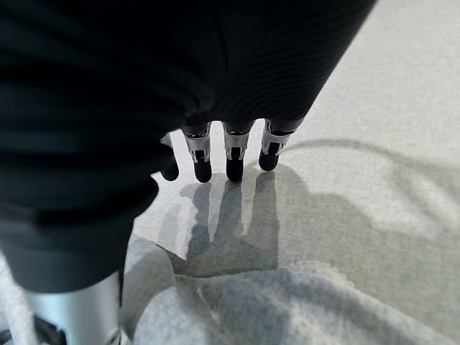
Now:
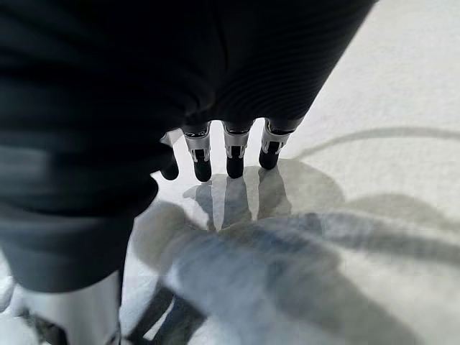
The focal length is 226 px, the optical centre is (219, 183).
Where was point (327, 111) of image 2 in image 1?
[301, 141]
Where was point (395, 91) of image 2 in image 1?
[363, 124]
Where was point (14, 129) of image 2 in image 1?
on the gripper
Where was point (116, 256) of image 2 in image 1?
on the gripper
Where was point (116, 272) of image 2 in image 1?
on the gripper
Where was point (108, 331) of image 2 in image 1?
on the gripper
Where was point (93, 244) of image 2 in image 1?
on the gripper
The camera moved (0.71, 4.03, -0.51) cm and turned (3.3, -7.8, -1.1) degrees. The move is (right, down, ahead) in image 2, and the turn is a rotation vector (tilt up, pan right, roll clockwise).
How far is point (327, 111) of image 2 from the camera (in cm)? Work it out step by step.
Same point in image 1: (301, 141)
Lens distortion: small
Without the rotation = (301, 141) rotated by (-3.3, 7.8, 1.1) degrees = (338, 154)
Disparity in y = 154 - 111 = 43 px
Pixels from centre = 154 - 183 = -29 px
Depth = (focal length * move down - pixels from centre * move ahead) / disparity = (226 * 4.03 - (-29) * (-0.51)) / 43 = (910.78 - 14.79) / 43 = 895.99 / 43 = 20.8 cm
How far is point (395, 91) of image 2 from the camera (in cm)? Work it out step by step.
Same point in image 1: (363, 124)
Lens distortion: small
Without the rotation = (363, 124) rotated by (-3.3, 7.8, 1.1) degrees = (409, 136)
Disparity in y = 136 - 91 = 45 px
Pixels from centre = 136 - 183 = -47 px
Depth = (focal length * move down - pixels from centre * move ahead) / disparity = (226 * 4.03 - (-47) * (-0.51)) / 45 = (910.78 - 23.97) / 45 = 886.81 / 45 = 19.7 cm
